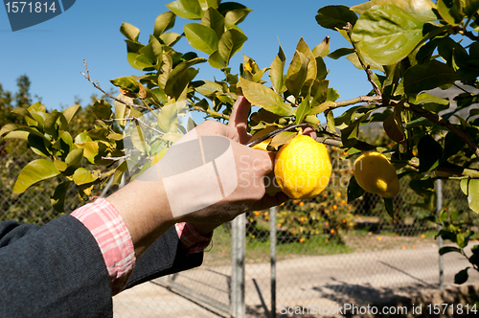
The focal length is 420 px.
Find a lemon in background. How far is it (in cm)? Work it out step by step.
Position in the image: (376, 174)
Endpoints: (359, 156), (396, 194)
Apparent size = sqrt((396 - 359)^2 + (194 - 156)^2) = 53 px
Actual size: about 7.3 cm
Distance from the camera = focal length * actual size / apparent size = 420 * 7.3 / 53 = 57.8 cm
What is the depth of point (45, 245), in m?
0.409
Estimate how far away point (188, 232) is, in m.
0.697
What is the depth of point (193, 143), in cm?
48.9
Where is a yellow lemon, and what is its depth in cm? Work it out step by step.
Position in the image: (303, 168)
Endpoints: (302, 198), (304, 135)
Apparent size = sqrt((304 - 302)^2 + (198 - 135)^2) = 63 px
Actual size: about 7.7 cm
Distance from the camera = focal length * actual size / apparent size = 420 * 7.7 / 63 = 51.3 cm
